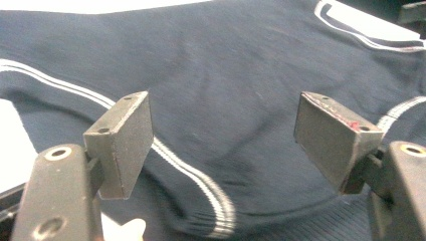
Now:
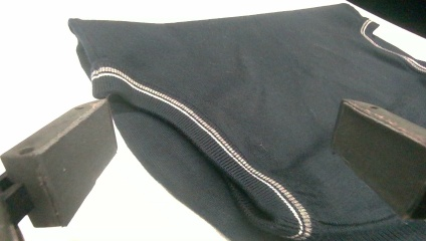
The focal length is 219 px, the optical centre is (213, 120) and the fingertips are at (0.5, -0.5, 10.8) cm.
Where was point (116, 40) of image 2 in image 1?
[23, 30]
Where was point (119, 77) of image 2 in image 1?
[23, 72]
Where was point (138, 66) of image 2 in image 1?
[53, 59]
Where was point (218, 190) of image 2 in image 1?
[140, 189]
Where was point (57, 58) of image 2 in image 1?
out of view
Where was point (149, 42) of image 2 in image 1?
[71, 33]
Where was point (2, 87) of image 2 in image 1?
out of view
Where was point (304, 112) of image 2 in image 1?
[250, 96]
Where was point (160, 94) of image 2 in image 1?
[79, 88]
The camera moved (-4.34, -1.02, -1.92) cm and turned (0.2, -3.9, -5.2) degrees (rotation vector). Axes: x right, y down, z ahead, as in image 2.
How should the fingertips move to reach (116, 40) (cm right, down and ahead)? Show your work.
In image 1: (23, 30)
Lens distortion: small
Without the rotation = (23, 30) rotated by (-0.2, 3.9, 5.2) degrees = (56, 20)
Disparity in x = 56 - 116 = -60 px
Pixels from centre = 56 - 213 = -157 px
Depth = (focal length * move right - pixels from centre * move ahead) / disparity = (219 * (-4.34) - (-157) * (-1.92)) / (-60) = (-950.46 - 301.44) / (-60) = -1251.9 / (-60) = 20.9 cm
Right of the camera = (x - centre x) * depth / focal length = (116 - 213) * 20.9 / 219 = -9.3 cm
Down from the camera = (y - centre y) * depth / focal length = (40 - 120) * 20.9 / 219 = -7.6 cm
Offset = (right, down, depth) - fingertips = (-9.3, -7.6, 20.9) - (0.5, -0.5, 10.8) = (-9.8, -7.1, 10.1) cm
Between the fingers? no
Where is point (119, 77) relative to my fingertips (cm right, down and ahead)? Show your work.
In image 1: (23, 72)
Lens distortion: small
Without the rotation = (23, 72) rotated by (-0.2, 3.9, 5.2) degrees = (53, 60)
Disparity in x = 53 - 119 = -66 px
Pixels from centre = 53 - 213 = -160 px
Depth = (focal length * move right - pixels from centre * move ahead) / disparity = (219 * (-4.34) - (-160) * (-1.92)) / (-66) = (-950.46 - 307.2) / (-66) = -1257.66 / (-66) = 19.1 cm
Right of the camera = (x - centre x) * depth / focal length = (119 - 213) * 19.1 / 219 = -8.2 cm
Down from the camera = (y - centre y) * depth / focal length = (77 - 120) * 19.1 / 219 = -3.8 cm
Offset = (right, down, depth) - fingertips = (-8.2, -3.8, 19.1) - (0.5, -0.5, 10.8) = (-8.7, -3.3, 8.3) cm
Between the fingers? no
